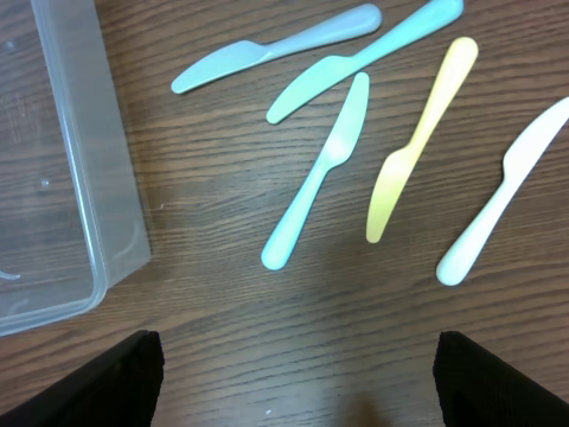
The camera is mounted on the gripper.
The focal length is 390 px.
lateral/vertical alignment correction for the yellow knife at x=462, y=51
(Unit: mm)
That's 130 mm to the right and 61 mm up.
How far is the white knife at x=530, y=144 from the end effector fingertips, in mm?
roughly 288 mm
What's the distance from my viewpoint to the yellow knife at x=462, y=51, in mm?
Around 293 mm.
